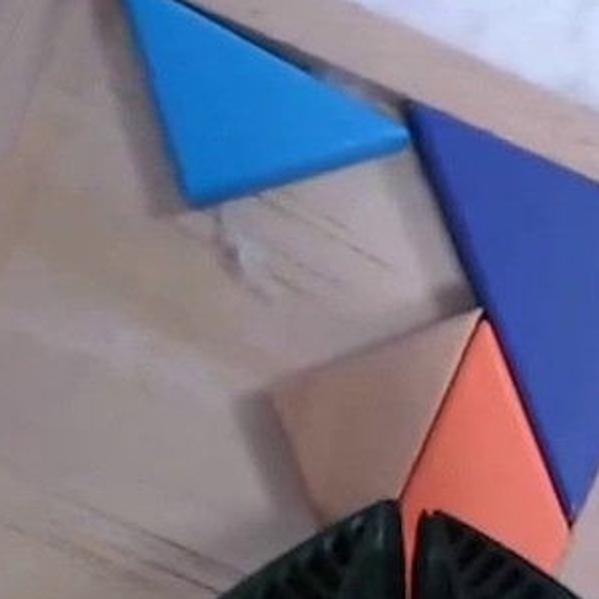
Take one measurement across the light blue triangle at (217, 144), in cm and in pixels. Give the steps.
Actual size ≈ 2.6 cm
Endpoints: (187, 202), (268, 49)
Size in pixels = √((268 − 187)² + (202 − 49)²) = 173 px
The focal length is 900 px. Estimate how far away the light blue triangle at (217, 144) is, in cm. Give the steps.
Depth = focal length × actual size / size in pixels = 900 × 2.6 / 173 = 13.5 cm
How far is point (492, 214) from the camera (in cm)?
13.6
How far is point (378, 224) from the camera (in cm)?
14.1
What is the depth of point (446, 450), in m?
0.135
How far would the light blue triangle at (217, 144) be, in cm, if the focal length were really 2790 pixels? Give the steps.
Depth = focal length × actual size / size in pixels = 2790 × 2.6 / 173 = 41.9 cm
